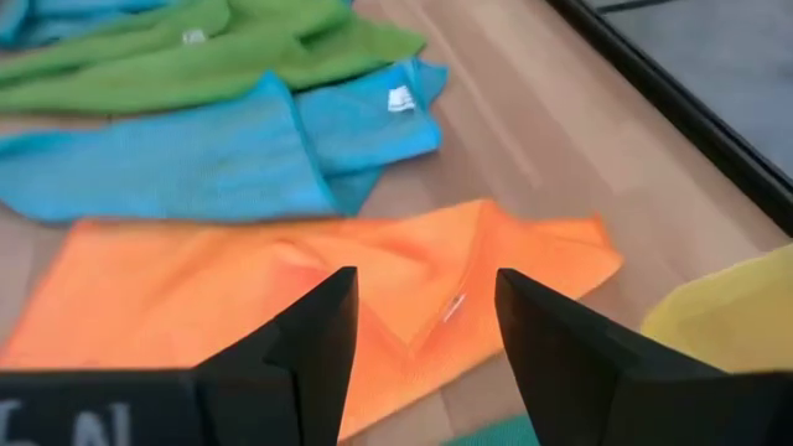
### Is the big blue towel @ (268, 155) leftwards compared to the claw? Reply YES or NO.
YES.

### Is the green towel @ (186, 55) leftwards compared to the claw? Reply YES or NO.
YES.

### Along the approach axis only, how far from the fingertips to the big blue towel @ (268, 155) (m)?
0.212 metres.

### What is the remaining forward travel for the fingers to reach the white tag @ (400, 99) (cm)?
27.2 centimetres.

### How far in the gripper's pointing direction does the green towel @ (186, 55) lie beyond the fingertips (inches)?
12.0 inches.

